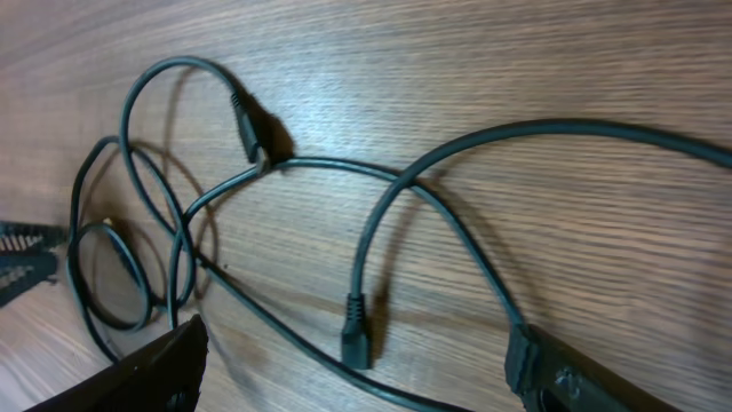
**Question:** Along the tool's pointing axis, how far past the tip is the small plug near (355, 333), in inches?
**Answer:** 2.6

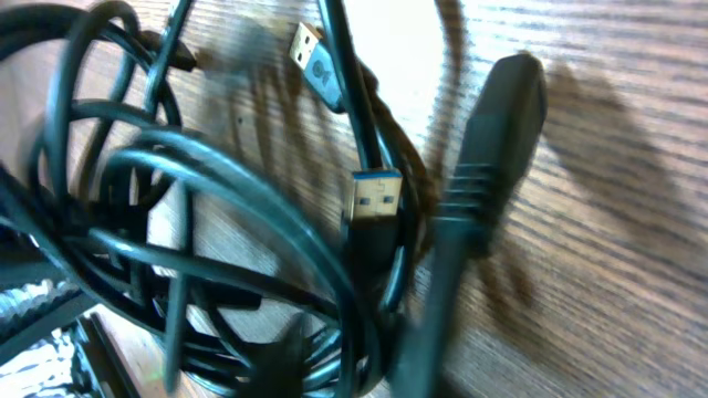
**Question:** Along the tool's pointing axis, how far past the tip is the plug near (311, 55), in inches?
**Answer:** 2.2

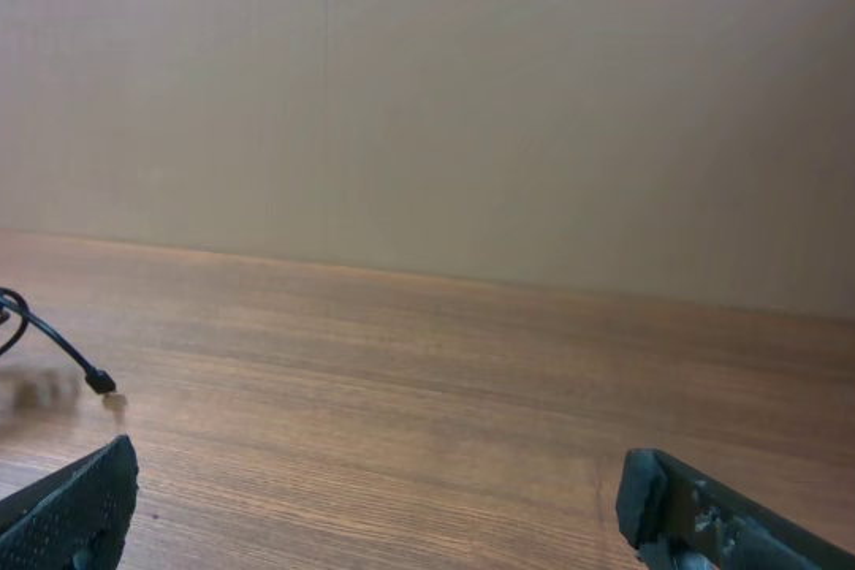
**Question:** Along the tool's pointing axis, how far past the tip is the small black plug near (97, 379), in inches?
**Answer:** 10.3

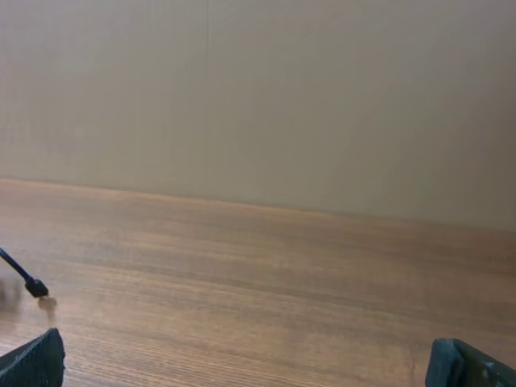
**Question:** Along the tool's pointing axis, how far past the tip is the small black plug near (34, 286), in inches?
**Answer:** 10.3

